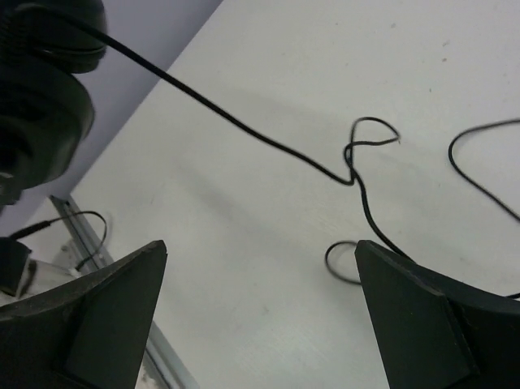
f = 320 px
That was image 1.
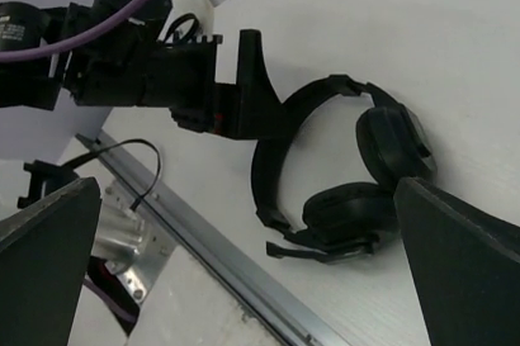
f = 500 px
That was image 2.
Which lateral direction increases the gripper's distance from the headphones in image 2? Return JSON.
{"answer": "left"}
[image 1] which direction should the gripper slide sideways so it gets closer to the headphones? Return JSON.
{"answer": "left"}
